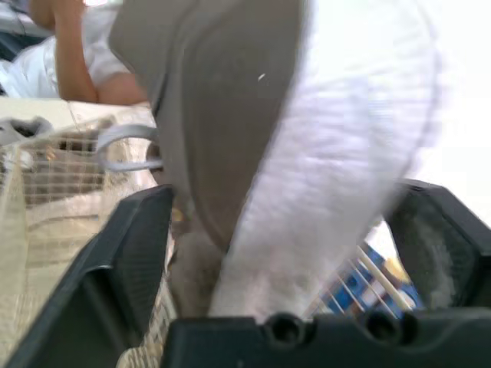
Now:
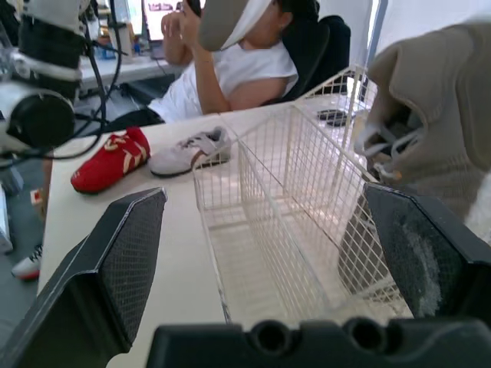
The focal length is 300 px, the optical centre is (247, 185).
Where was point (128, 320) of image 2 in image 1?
on the gripper
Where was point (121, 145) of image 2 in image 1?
out of view
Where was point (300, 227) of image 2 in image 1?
hidden
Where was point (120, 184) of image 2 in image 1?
out of view
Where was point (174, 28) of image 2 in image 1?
out of view
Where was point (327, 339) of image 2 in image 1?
on the gripper
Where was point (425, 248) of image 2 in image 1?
on the gripper
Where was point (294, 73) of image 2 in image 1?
hidden
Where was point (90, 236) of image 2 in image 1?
on the gripper
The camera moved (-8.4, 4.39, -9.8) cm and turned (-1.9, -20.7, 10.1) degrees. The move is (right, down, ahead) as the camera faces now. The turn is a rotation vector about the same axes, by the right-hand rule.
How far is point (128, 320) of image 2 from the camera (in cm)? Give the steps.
Same point in image 1: it moves with the camera, so can't triangulate
Depth by eye: about 6.8 cm
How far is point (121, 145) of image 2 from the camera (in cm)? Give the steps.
Same point in image 1: out of view, so can't triangulate
Depth by eye: about 54.3 cm
